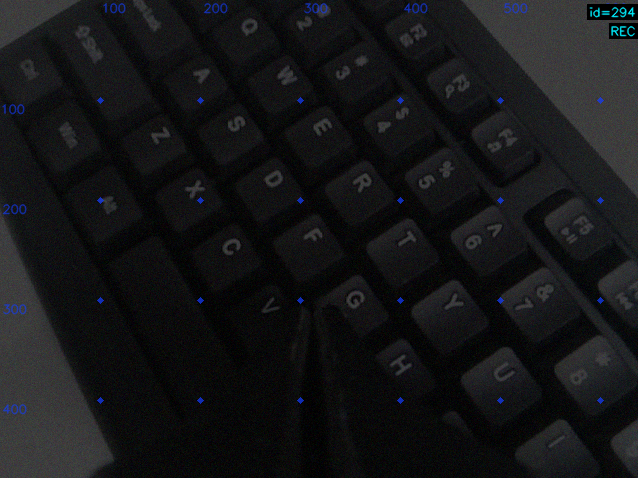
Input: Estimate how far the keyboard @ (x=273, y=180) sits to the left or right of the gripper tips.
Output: 0.009m to the left.
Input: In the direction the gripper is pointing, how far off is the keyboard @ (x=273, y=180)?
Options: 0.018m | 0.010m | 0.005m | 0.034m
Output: 0.034m
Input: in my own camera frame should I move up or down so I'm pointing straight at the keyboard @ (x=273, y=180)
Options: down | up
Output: up
